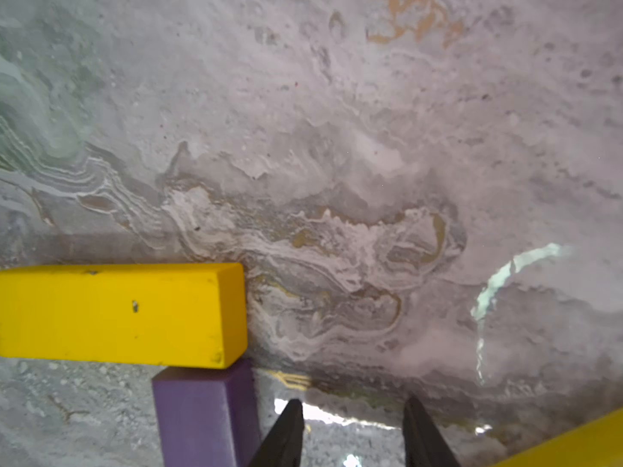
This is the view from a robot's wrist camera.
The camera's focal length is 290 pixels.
**Question:** how far do the fingers have to go forward to get to the yellow block at (116,314)
No need to be exact.
**Answer:** 13 millimeters.

**Question:** From the fingertips, how would one move along the gripper's axes to arrive at the purple block at (201,435)? No need to be exact.
**Answer:** Left by 49 millimeters, down by 5 millimeters, back by 4 millimeters.

**Question:** The yellow block at (116,314) is on the left or the right of the end effector?
**Answer:** Left.

